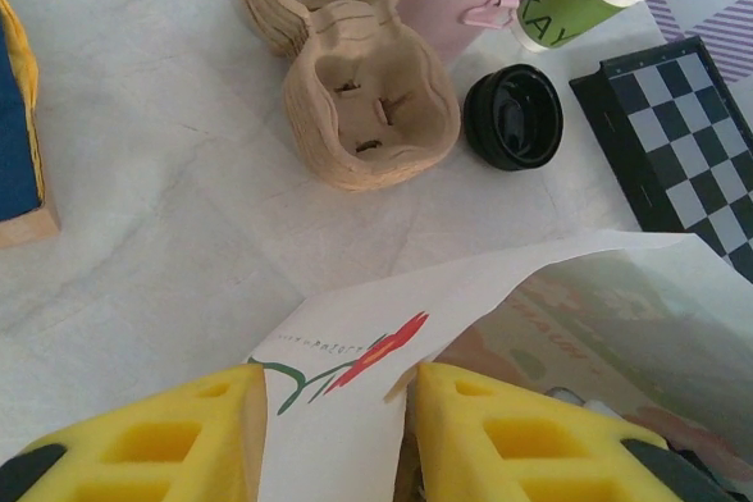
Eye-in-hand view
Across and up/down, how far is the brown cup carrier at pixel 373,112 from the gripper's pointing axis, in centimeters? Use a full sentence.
It's 3 cm right and 3 cm down in the gripper's frame.
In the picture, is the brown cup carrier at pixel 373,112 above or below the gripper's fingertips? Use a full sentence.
The brown cup carrier at pixel 373,112 appears above the gripper's fingertips in the picture.
